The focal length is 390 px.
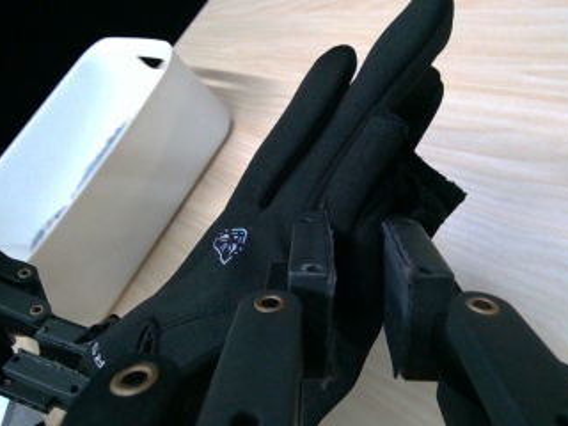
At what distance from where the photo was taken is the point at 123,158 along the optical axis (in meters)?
0.323

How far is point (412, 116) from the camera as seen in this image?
0.111 metres

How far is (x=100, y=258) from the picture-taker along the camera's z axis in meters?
0.344

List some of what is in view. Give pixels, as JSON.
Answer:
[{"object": "glove", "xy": [295, 213]}]

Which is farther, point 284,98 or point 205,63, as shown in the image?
point 205,63

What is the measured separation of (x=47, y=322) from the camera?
183 millimetres

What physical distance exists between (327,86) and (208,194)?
0.279 m

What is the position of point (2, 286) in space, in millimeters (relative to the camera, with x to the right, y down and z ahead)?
(-130, 34, 189)

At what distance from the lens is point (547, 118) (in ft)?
0.750

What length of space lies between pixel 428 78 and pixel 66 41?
63.3 centimetres

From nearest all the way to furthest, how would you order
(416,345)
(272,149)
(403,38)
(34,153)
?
(416,345)
(403,38)
(272,149)
(34,153)

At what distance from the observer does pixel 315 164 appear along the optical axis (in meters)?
0.115

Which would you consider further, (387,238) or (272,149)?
(272,149)

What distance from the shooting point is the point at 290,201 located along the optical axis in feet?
0.392

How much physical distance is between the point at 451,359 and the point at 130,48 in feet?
1.483

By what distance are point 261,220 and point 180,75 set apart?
0.259m

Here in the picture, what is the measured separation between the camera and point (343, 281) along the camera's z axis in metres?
0.095

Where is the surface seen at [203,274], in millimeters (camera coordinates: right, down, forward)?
(-27, 21, 133)
